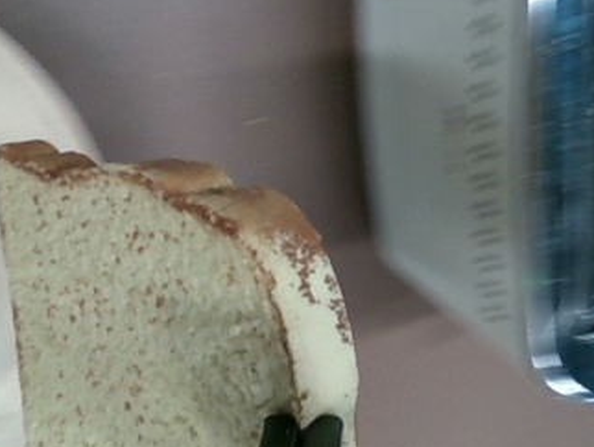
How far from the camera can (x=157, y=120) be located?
0.396 meters

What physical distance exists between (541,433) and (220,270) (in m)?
0.495

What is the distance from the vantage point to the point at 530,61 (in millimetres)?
260

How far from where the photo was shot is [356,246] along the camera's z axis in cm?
46.1

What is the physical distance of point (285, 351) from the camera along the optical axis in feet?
0.495

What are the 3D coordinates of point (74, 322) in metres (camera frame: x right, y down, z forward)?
(-0.060, 0.027, 0.199)

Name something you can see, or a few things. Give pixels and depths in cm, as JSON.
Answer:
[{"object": "bread", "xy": [152, 338], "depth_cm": 18.0}]

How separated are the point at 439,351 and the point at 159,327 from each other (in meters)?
0.367

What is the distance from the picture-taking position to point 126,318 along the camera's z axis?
0.185m

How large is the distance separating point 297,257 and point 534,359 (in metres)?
0.190

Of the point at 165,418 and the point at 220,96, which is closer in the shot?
the point at 165,418

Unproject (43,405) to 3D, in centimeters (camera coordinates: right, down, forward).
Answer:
(-7.3, 5.3, 21.5)

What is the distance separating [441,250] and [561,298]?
79 millimetres

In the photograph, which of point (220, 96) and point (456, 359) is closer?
point (220, 96)

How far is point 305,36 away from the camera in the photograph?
1.335ft

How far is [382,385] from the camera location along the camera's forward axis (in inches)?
19.81

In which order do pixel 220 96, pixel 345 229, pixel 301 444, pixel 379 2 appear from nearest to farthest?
pixel 301 444, pixel 379 2, pixel 220 96, pixel 345 229

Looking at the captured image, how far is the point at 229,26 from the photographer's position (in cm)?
39.2
